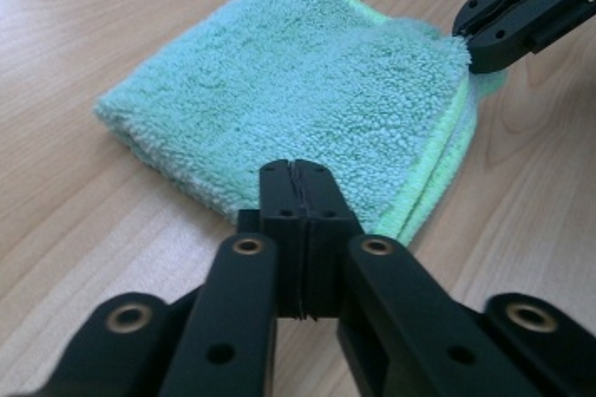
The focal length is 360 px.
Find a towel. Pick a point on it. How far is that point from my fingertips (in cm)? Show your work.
Where the fingertips would meet: at (284, 180), depth ≈ 10.8 cm
Towel: at (290, 87), depth ≈ 15.6 cm
Forward = object depth − fingertip depth = 15.6 − 10.8 = 4.8 cm
Right of the fingertips ≈ 0.5 cm
Down from the fingertips ≈ -4.2 cm
Total distance = √(forward² + right² + down²) = √(4.8² + 0.5² + (-4.2)²) = 6.4 cm
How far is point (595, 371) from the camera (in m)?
0.049
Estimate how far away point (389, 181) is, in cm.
12.3
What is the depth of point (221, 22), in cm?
16.6
